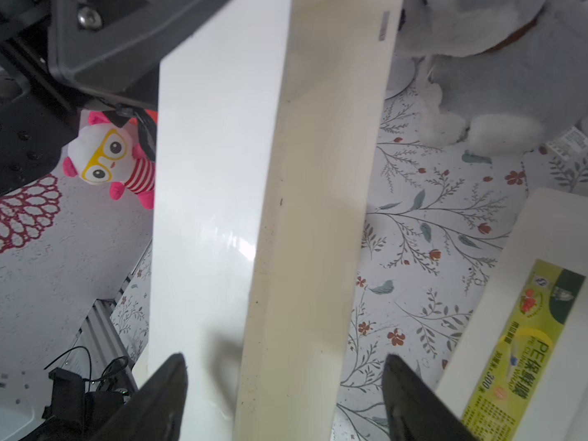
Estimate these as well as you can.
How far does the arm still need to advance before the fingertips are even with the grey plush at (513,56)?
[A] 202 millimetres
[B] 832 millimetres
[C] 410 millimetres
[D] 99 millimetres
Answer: A
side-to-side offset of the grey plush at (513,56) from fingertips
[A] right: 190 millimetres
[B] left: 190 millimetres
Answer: A
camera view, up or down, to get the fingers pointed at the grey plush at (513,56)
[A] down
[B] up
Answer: B
